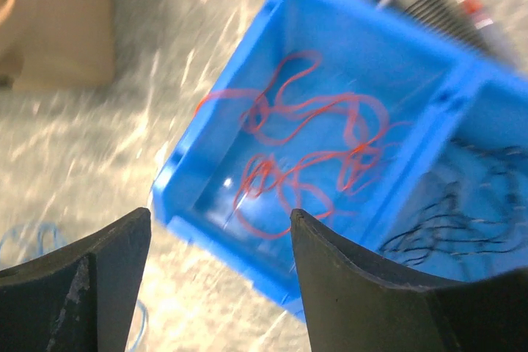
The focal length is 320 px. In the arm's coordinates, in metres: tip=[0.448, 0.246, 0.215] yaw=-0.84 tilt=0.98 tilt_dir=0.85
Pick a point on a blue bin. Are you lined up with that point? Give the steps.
Blue bin: pixel (383, 51)
Where the gripper would land, going straight down: (258, 210)
Offset right in the picture ~ 0.109 m
Offset up in the picture ~ 0.128 m
Picture right, in the arm's axes = (cos(yaw), sin(yaw)) = (cos(-0.84), sin(-0.84)) = (0.667, -0.745)
Picture up, in the arm's axes = (-sin(yaw), cos(yaw)) = (0.745, 0.667)
Move = offset right * picture right + offset up * picture up = 0.109 * (0.667, -0.745) + 0.128 * (0.745, 0.667) = (0.168, 0.004) m
Target = tip + move = (0.448, 0.246) + (0.168, 0.004) = (0.616, 0.250) m
Length of the move = sqrt(0.168**2 + 0.004**2) = 0.168 m
Lined up (within 0.02 m)? 0.168 >= 0.02, so no
